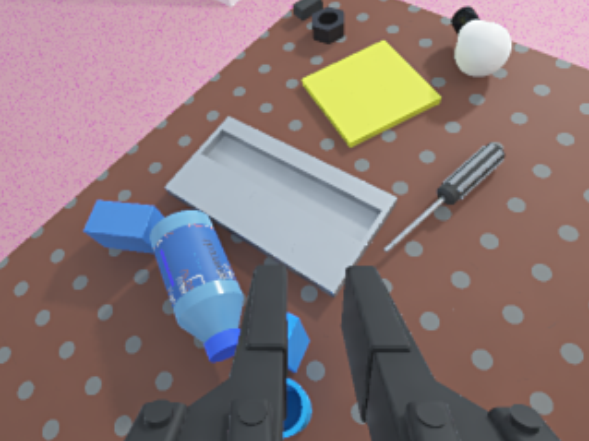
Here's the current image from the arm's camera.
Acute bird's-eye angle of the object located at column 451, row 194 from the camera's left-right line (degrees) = 41 deg
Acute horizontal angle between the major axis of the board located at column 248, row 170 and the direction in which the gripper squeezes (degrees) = 35 deg
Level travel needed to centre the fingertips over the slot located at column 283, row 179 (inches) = 7.4 inches
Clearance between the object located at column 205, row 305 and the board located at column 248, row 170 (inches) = 0.3 inches
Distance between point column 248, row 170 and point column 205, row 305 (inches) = 6.5 inches
